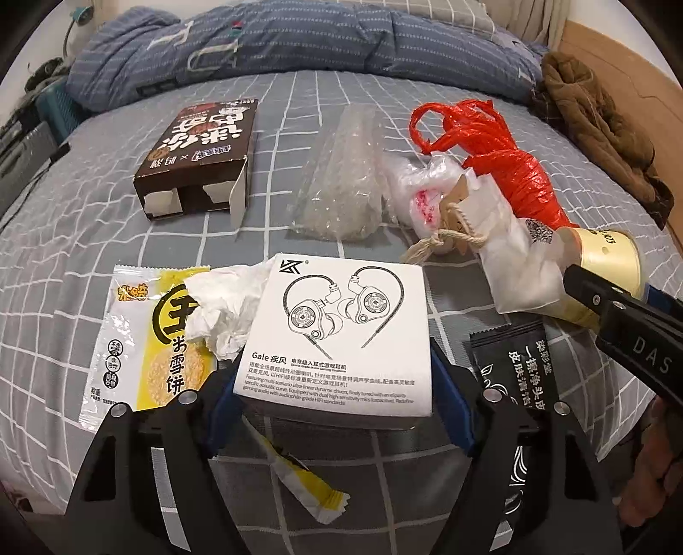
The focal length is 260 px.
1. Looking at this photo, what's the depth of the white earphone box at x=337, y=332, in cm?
Depth: 9.7 centimeters.
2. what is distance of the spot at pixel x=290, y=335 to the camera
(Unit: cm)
About 9.5 centimeters from the camera.
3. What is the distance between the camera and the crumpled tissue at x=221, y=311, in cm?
About 11.2 centimeters.
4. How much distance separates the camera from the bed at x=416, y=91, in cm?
Roughly 47.5 centimeters.
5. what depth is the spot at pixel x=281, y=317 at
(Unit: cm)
I'd estimate 10.0 centimeters.
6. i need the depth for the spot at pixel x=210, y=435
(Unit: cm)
Its depth is about 6.1 centimeters.
